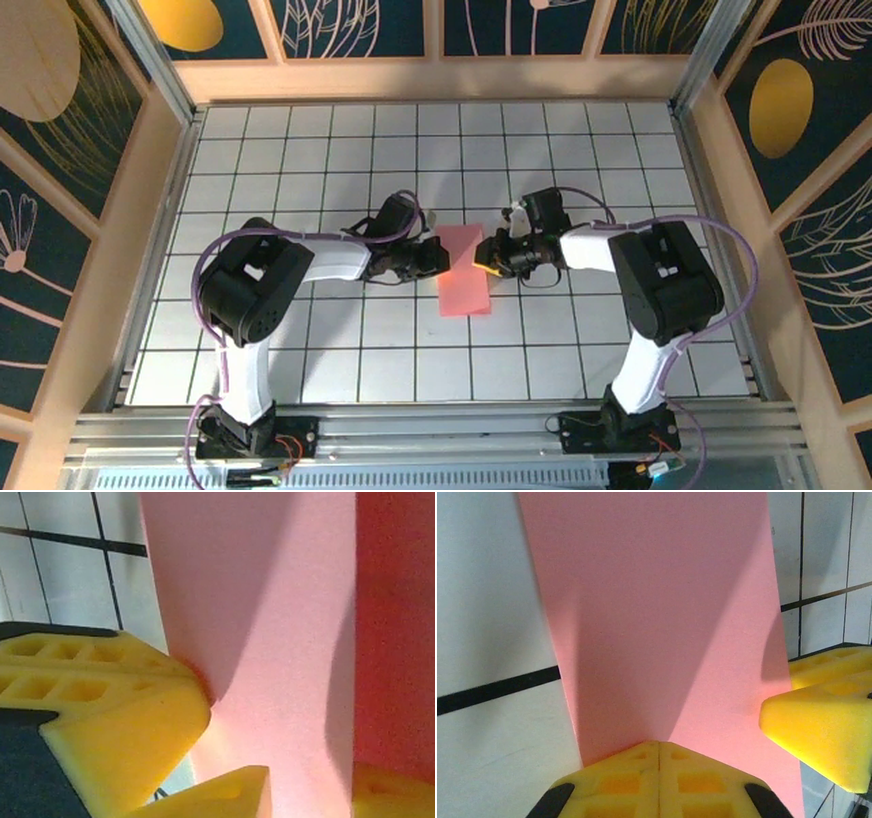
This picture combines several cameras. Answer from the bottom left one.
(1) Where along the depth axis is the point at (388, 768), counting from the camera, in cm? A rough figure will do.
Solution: 9
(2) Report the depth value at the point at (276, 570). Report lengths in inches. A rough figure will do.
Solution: 4
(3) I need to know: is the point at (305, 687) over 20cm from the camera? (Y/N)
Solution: N
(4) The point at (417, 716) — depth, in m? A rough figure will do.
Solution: 0.08
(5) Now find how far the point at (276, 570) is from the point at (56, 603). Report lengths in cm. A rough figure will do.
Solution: 19
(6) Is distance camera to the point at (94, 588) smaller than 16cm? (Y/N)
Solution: N
